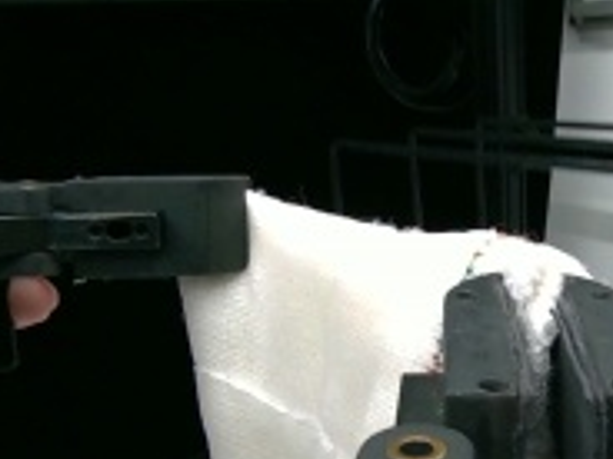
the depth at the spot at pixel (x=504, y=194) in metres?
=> 1.485
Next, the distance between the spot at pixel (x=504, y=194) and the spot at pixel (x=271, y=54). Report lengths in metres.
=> 0.537
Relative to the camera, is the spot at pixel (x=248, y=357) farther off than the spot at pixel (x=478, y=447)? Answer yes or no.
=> Yes
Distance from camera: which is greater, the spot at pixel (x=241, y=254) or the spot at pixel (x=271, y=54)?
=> spot at pixel (x=271, y=54)
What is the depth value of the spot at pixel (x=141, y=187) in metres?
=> 0.181
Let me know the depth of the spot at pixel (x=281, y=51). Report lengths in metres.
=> 1.378
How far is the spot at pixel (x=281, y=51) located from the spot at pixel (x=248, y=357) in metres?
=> 1.241
